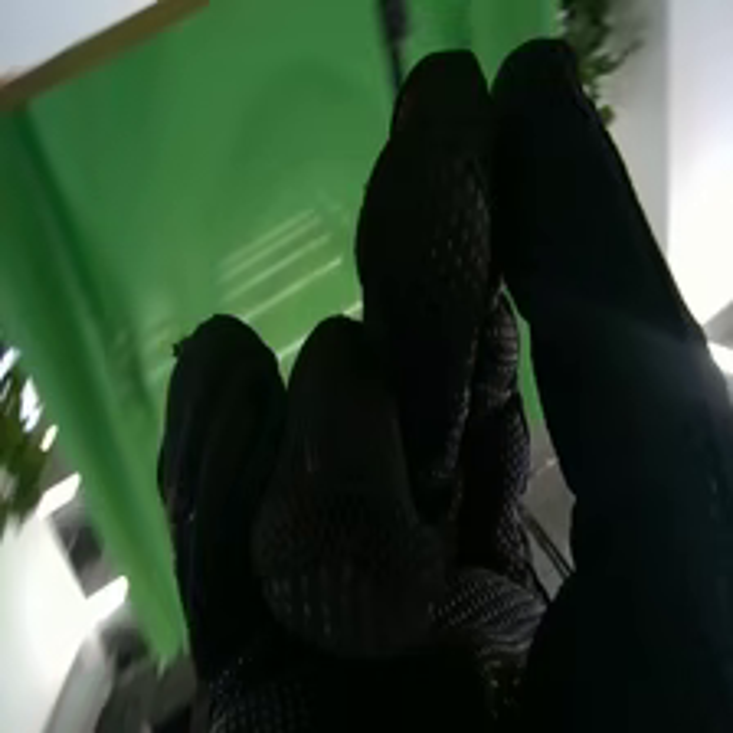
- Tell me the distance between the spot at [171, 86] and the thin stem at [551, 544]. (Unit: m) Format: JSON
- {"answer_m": 3.05}
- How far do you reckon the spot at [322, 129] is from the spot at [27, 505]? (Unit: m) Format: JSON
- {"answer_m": 2.71}
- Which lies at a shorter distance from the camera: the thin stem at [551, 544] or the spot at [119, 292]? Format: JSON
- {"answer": "spot at [119, 292]"}
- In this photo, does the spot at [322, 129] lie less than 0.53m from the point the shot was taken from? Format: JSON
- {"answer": false}
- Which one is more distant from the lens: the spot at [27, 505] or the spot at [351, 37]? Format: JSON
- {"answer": "spot at [27, 505]"}
